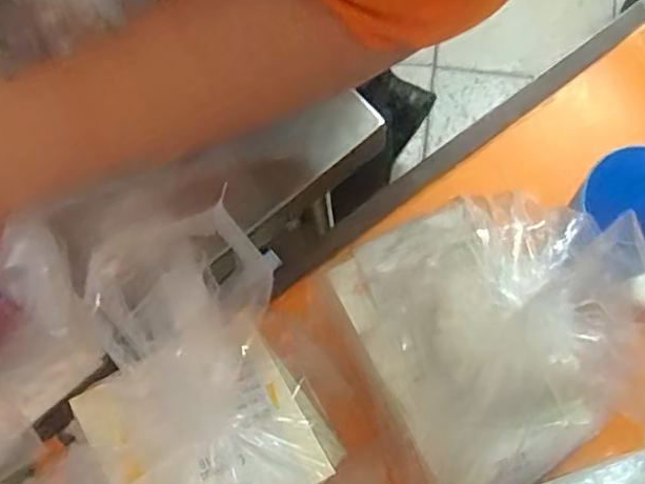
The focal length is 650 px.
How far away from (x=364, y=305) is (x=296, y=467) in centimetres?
11.6

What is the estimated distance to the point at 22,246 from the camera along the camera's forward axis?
1.540 ft

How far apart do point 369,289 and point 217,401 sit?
12.6cm

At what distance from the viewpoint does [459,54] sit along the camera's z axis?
4.938 ft

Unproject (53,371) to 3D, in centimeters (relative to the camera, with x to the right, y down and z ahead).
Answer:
(-18.0, 9.0, 44.3)

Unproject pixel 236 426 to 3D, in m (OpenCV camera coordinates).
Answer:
(-0.046, 0.102, 0.347)

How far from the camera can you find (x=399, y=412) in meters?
0.40

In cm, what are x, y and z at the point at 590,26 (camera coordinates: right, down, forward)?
(58.9, -45.8, 146.1)

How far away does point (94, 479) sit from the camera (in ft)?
1.13

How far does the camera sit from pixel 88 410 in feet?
1.17

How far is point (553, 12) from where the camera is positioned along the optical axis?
150.1 centimetres

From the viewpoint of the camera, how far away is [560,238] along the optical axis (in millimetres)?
355

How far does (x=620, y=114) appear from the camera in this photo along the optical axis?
52.6cm

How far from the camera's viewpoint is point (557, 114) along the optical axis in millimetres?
525
